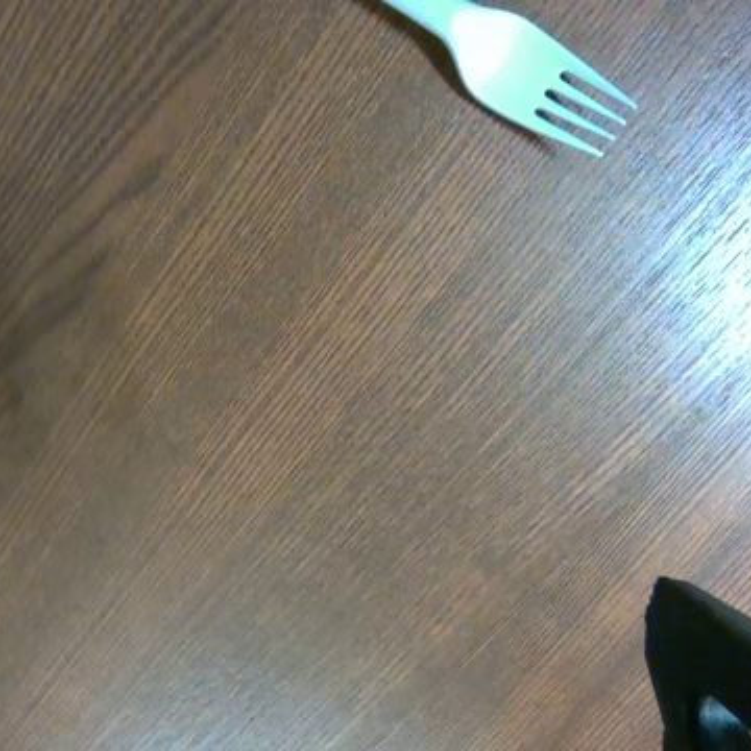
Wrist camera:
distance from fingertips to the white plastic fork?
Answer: 0.181 m
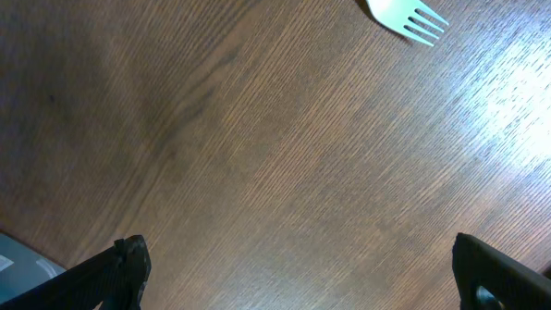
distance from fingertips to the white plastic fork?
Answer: 0.181 m
